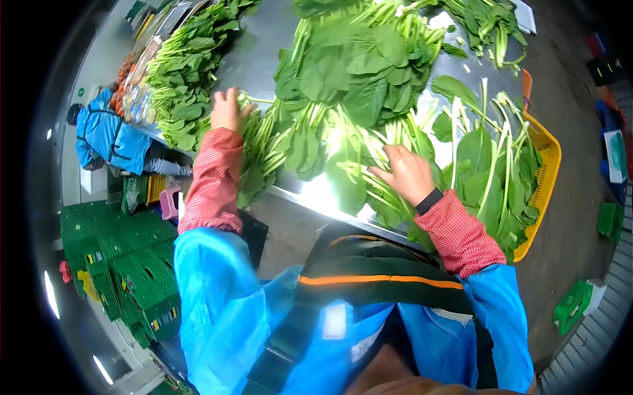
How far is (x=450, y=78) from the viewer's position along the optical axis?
0.42 m

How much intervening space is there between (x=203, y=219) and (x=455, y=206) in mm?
415

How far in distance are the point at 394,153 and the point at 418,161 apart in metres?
0.05

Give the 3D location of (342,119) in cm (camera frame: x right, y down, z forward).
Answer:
(0.9, -19.2, 48.6)

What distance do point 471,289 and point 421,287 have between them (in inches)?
3.95

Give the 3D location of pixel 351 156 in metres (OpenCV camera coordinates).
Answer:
(0.032, -0.098, 0.493)

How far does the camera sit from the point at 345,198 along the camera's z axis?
0.50m

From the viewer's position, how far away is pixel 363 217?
1.743 feet

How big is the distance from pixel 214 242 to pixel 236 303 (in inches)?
4.39

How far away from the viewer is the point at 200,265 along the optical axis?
0.21m

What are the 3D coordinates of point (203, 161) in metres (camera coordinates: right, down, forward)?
(-0.265, -0.068, 0.330)

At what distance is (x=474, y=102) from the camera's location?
42.1 cm

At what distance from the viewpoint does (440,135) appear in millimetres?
452

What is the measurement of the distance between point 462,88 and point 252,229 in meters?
1.54

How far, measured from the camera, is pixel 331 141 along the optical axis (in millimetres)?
514

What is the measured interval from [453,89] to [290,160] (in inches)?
18.70

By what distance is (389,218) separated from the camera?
496 millimetres

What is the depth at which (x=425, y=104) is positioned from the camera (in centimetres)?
50.7
